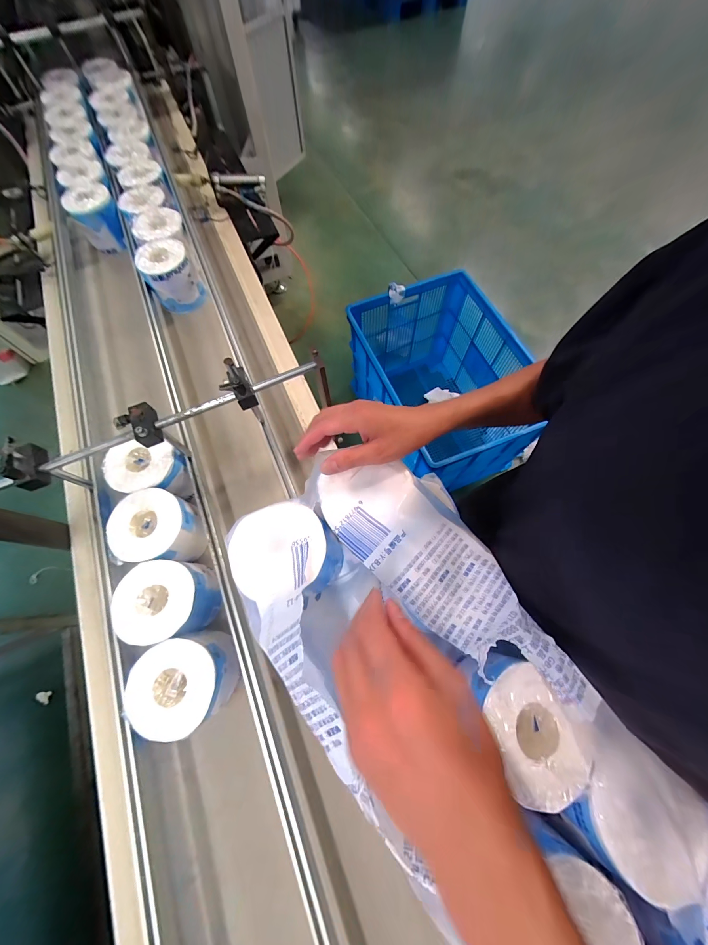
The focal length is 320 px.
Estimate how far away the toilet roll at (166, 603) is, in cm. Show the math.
Edge pixels: (110, 603), (222, 603)
True size ≈ 17.0 cm
Apparent size = 222 − 110 = 112 px
Depth = focal length × true size ÷ apparent size = 320 × 17.0 ÷ 112 = 48.6 cm
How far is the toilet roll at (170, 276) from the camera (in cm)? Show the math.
Edge pixels: (153, 240), (187, 312)
True size ≈ 19.0 cm
Apparent size = √((187 − 153)² + (312 − 240)²) = 80 px
Depth = focal length × true size ÷ apparent size = 320 × 19.0 ÷ 80 = 76.0 cm
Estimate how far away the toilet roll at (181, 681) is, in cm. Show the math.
Edge pixels: (124, 686), (237, 685)
True size ≈ 15.9 cm
Apparent size = √((237 − 124)² + (686 − 685)²) = 113 px
Depth = focal length × true size ÷ apparent size = 320 × 15.9 ÷ 113 = 45.0 cm
